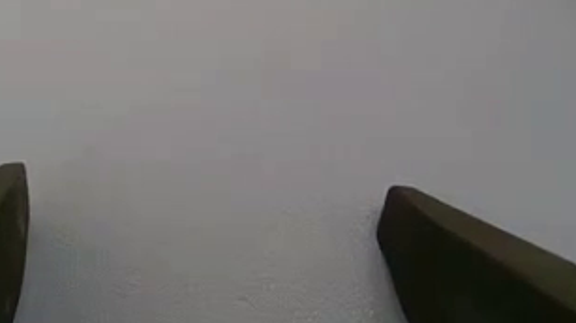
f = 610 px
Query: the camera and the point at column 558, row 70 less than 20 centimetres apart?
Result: yes
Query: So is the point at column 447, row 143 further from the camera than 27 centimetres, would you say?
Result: no
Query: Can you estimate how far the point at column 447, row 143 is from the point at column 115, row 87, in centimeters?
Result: 6.7 centimetres
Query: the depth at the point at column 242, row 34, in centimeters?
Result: 12.6 centimetres
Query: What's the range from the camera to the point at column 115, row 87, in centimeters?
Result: 11.9 centimetres
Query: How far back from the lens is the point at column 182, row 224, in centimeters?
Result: 11.3 centimetres
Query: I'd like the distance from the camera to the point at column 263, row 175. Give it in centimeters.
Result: 11.8 centimetres
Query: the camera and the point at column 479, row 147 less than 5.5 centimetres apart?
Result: no
